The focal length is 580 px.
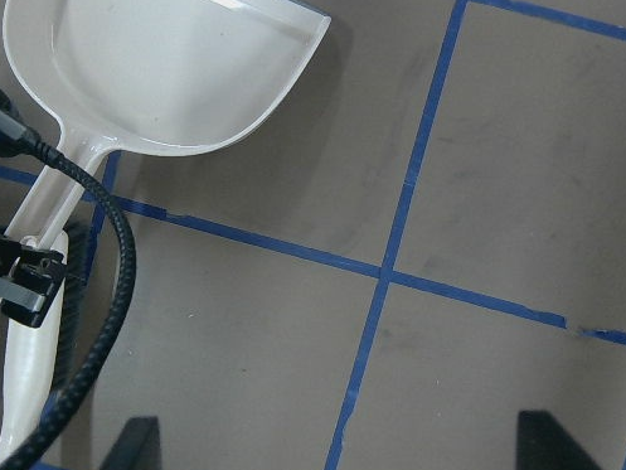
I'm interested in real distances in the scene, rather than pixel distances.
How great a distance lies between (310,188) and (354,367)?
15.4cm

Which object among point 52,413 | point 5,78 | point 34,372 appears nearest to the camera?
point 52,413

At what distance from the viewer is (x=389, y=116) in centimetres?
47.7

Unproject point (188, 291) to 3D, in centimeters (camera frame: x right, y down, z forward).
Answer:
(-10.5, 4.8, 48.9)

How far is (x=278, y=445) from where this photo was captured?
0.497 m

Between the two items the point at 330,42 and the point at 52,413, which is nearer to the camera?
the point at 52,413

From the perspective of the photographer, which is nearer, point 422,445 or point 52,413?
point 52,413

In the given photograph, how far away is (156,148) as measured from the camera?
42.1 centimetres

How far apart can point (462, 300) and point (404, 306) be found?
0.048m

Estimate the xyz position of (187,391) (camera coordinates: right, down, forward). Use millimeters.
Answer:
(-106, 132, 495)

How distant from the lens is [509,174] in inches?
18.87

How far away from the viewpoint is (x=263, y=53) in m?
0.469

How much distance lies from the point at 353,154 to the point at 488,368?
210mm

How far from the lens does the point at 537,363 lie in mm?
490

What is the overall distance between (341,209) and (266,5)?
6.97 inches

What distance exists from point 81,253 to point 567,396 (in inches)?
16.62

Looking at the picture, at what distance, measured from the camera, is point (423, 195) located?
1.579 ft

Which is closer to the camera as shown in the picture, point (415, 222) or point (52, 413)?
point (52, 413)

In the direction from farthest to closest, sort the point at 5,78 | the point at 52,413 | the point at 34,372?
the point at 5,78
the point at 34,372
the point at 52,413

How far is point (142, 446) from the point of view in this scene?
0.424 ft

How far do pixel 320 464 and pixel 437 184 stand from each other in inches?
10.00

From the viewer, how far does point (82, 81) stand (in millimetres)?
457

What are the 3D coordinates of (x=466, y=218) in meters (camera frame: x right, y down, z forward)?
(0.126, -0.014, 0.482)
